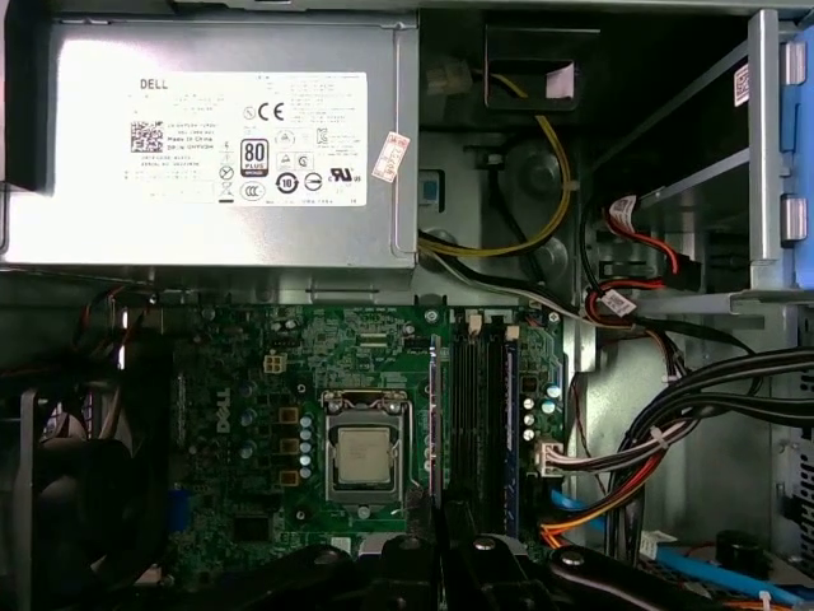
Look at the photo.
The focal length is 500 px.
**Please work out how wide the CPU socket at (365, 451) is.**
Best guess: 4.6 cm.

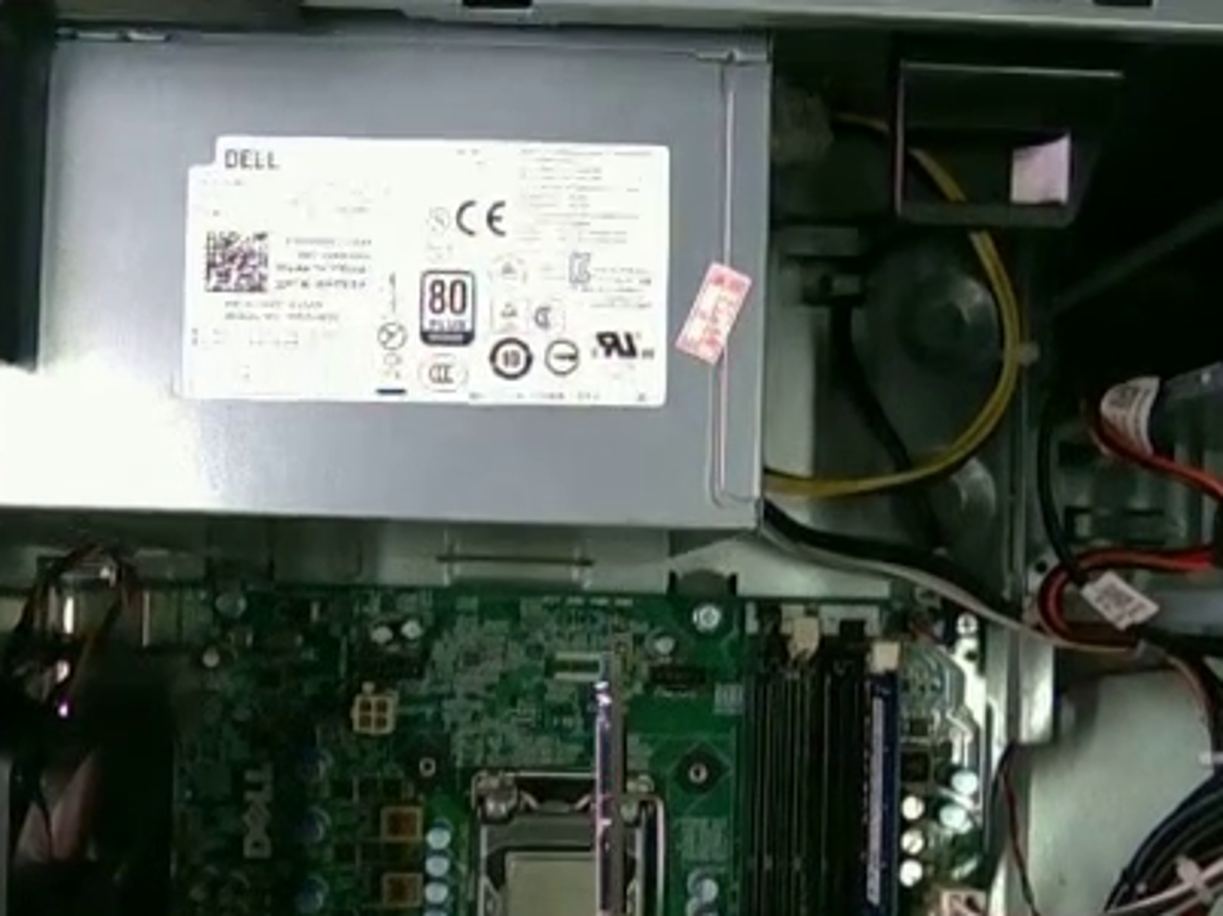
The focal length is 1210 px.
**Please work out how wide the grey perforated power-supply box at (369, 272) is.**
Best guess: 7.8 cm.

